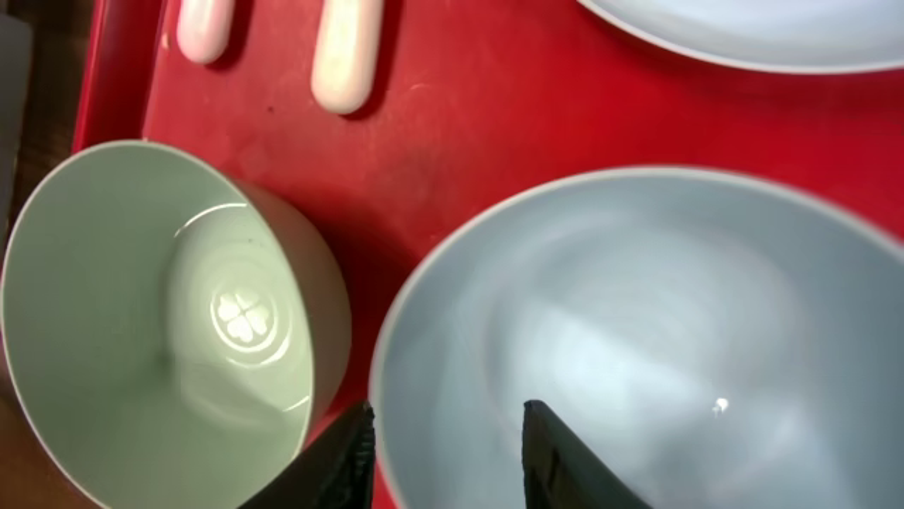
Fingertips to the bowl at (670,299): how far? (Unit: cm) Just the number.
Answer:
7.5
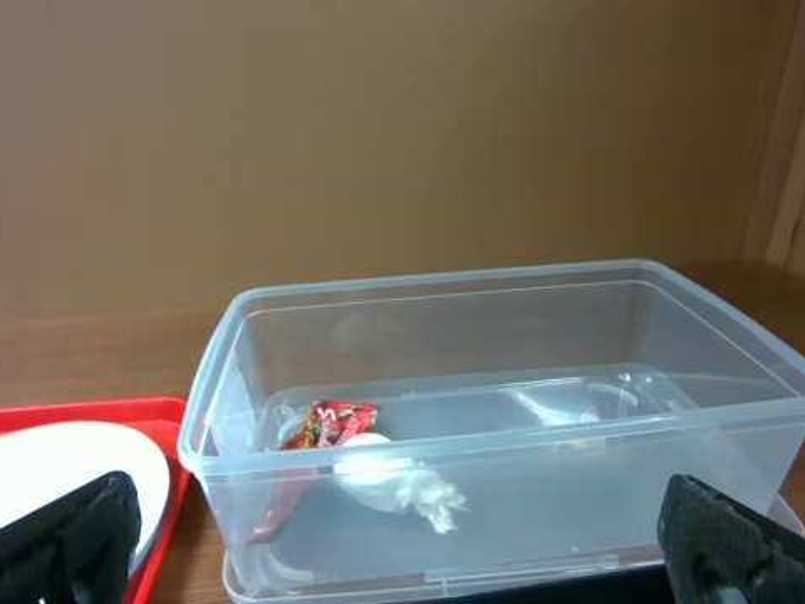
Fingertips to the red wrapper: how far? (Unit: cm) Just the number.
Answer:
30.2
